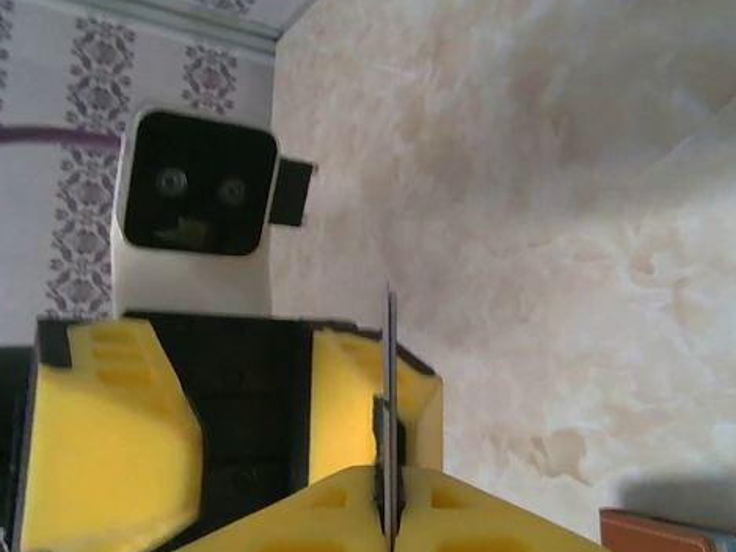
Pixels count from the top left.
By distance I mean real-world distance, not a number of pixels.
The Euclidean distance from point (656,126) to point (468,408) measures 20 cm.
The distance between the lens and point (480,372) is 39 cm.
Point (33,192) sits 73 cm from the camera.
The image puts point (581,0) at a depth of 34 cm.
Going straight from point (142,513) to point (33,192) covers 73 cm.
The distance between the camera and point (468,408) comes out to 40 cm.
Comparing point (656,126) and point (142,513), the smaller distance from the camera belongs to point (142,513).
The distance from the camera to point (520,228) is 37 cm.
